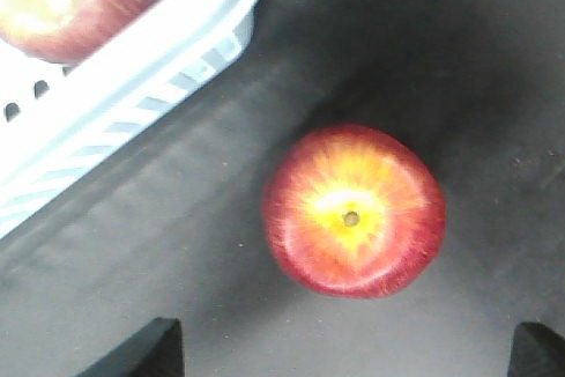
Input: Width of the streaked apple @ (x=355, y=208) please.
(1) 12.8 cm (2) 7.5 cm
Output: (2) 7.5 cm
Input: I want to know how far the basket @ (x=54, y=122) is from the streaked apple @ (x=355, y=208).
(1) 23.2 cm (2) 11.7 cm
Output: (2) 11.7 cm
